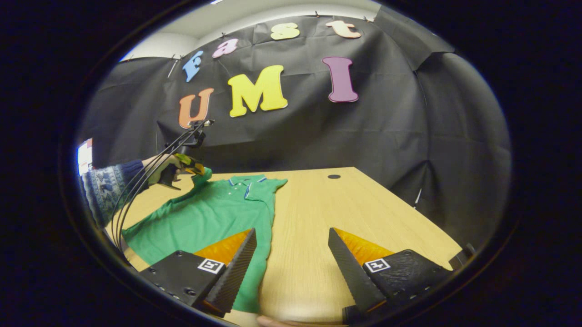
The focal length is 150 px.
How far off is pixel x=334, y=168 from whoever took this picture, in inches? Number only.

28

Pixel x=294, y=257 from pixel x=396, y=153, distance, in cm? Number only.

66

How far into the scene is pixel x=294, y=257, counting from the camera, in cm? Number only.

19

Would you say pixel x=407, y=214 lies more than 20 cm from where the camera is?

yep

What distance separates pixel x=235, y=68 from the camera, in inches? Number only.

25

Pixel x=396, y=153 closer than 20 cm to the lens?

nope

